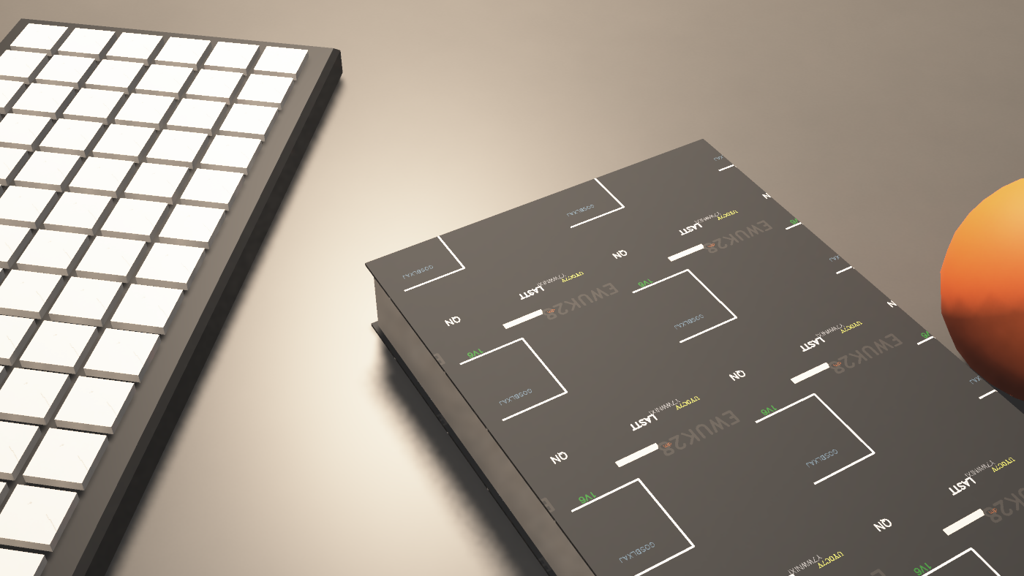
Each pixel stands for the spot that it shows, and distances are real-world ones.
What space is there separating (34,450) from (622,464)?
155 millimetres

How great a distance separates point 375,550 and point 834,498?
4.60 inches

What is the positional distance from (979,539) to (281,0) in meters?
0.359

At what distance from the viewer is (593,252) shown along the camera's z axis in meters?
0.368

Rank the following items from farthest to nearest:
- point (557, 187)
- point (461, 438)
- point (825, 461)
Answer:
point (557, 187), point (461, 438), point (825, 461)

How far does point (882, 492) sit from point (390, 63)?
269 millimetres

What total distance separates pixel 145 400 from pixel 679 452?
0.146 m

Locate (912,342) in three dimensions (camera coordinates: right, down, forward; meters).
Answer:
(0.110, 0.015, 0.342)

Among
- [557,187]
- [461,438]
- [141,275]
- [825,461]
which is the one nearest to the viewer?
[825,461]

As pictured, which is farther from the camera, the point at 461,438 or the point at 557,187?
the point at 557,187

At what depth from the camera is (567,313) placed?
13.75 inches

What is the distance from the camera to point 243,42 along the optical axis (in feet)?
1.553

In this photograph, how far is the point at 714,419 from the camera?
321mm

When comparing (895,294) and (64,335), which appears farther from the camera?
(895,294)

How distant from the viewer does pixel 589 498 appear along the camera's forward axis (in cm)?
30.2

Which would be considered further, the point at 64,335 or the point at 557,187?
the point at 557,187

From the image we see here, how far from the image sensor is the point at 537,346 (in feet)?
1.115

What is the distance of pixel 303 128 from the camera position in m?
0.438

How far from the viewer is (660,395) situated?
327mm

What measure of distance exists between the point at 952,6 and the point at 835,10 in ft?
0.165

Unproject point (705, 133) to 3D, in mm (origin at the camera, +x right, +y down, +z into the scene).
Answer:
(71, -57, 456)

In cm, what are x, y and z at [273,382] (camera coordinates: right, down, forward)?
(-7.0, 2.8, 36.5)

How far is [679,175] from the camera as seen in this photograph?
1.298ft
